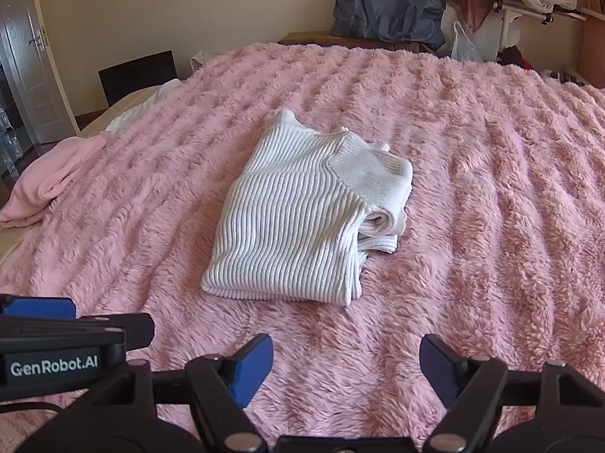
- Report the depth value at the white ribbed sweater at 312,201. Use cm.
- approx. 35.5 cm
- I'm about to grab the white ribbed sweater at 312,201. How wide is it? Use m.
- approx. 0.195 m
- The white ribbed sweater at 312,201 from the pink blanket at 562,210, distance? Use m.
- approx. 0.324 m
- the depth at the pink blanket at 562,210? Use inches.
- approx. 15.4 in
